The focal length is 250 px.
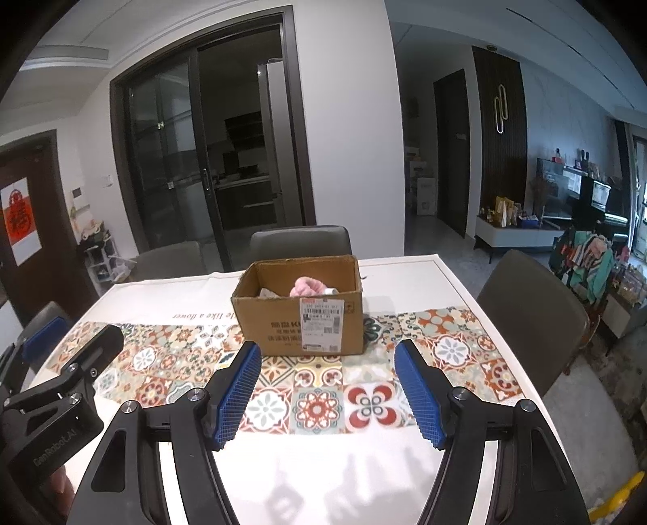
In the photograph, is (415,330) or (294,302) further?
(415,330)

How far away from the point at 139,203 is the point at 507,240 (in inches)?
133.34

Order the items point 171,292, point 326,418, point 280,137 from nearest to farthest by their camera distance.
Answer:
point 326,418
point 171,292
point 280,137

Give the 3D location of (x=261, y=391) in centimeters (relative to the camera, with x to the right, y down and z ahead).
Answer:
(-12.2, 21.0, 41.9)

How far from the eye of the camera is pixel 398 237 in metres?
1.655

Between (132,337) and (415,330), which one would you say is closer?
(415,330)

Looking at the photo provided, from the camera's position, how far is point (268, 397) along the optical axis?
406 mm

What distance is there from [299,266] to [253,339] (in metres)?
0.185

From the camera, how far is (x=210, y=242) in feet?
6.021

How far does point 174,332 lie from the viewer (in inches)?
22.82

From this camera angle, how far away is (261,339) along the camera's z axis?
0.466 metres

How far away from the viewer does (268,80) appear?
1.287 meters

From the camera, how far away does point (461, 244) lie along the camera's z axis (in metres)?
2.590

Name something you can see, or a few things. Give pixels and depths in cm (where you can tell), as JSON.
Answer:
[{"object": "dark glass sliding door", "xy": [172, 148]}, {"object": "single cardboard box", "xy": [301, 323], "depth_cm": 43.8}]

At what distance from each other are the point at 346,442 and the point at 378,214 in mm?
1453

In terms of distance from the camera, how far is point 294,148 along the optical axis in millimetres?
1428

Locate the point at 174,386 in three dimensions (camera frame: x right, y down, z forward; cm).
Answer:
(-32.6, 23.1, 42.2)

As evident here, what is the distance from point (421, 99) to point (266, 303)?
3.887 m
